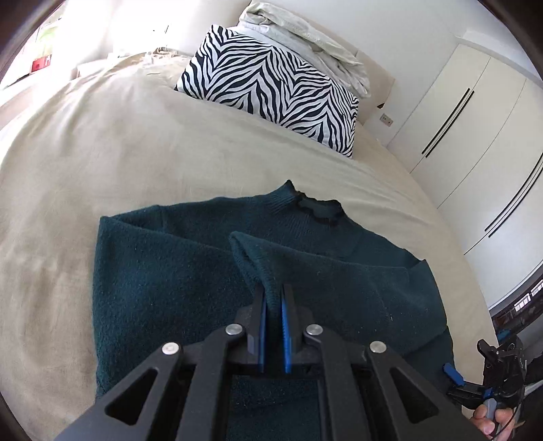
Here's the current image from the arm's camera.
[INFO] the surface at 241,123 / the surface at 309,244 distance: 33 cm
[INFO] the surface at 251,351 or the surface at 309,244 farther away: the surface at 309,244
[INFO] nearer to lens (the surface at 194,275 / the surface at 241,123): the surface at 194,275
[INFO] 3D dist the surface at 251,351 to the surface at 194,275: 10 cm
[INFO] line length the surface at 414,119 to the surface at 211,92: 233 cm
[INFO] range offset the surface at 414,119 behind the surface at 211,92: 121 cm
